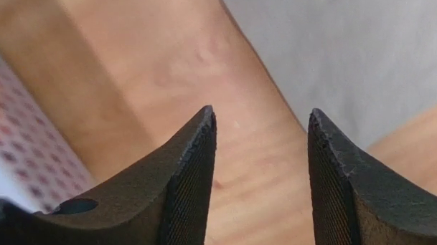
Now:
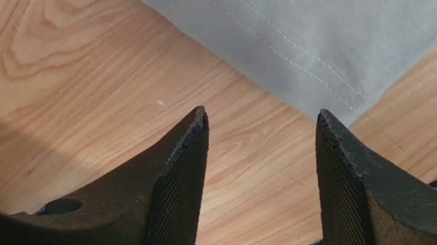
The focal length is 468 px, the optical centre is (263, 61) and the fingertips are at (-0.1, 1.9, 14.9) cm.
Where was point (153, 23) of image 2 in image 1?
[255, 70]
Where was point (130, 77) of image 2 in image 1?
[227, 101]
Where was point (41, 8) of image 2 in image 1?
[199, 47]
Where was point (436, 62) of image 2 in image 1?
[400, 137]
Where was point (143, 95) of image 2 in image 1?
[228, 116]
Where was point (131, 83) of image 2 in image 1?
[226, 105]
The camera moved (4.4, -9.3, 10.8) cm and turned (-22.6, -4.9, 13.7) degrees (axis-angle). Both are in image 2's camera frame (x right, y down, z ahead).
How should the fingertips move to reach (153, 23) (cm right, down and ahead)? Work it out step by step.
Match in image 1: (255, 70)
Lens distortion: small
Corrected for the turn = (255, 70) rotated by (22.6, 4.9, -13.7) degrees = (275, -125)
Shift in y = -125 - 23 = -148 px
Pixels from centre = -125 - 61 = -186 px
Depth = (focal length * move down - pixels from centre * move ahead) / shift = (468 * (-9.3) - (-186) * 10.8) / (-148) = (-4352.4 - (-2008.8)) / (-148) = -2343.6 / (-148) = 15.8 cm
Right of the camera = (x - centre x) * depth / focal length = (153 - 263) * 15.8 / 468 = -3.7 cm
Down from the camera = (y - centre y) * depth / focal length = (23 - 61) * 15.8 / 468 = -1.3 cm
Offset = (right, down, depth) - fingertips = (-3.7, -1.3, 15.8) - (-0.1, 1.9, 14.9) = (-3.6, -3.2, 0.9) cm
Between the fingers? no
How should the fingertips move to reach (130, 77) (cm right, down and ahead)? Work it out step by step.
Match in image 1: (227, 101)
Lens distortion: small
Corrected for the turn = (227, 101) rotated by (22.6, 4.9, -13.7) degrees = (255, -84)
Shift in y = -84 - 77 = -161 px
Pixels from centre = -84 - 61 = -145 px
Depth = (focal length * move down - pixels from centre * move ahead) / shift = (468 * (-9.3) - (-145) * 10.8) / (-161) = (-4352.4 - (-1566)) / (-161) = -2786.4 / (-161) = 17.3 cm
Right of the camera = (x - centre x) * depth / focal length = (130 - 263) * 17.3 / 468 = -4.9 cm
Down from the camera = (y - centre y) * depth / focal length = (77 - 61) * 17.3 / 468 = 0.6 cm
Offset = (right, down, depth) - fingertips = (-4.9, 0.6, 17.3) - (-0.1, 1.9, 14.9) = (-4.8, -1.3, 2.4) cm
Between the fingers? no
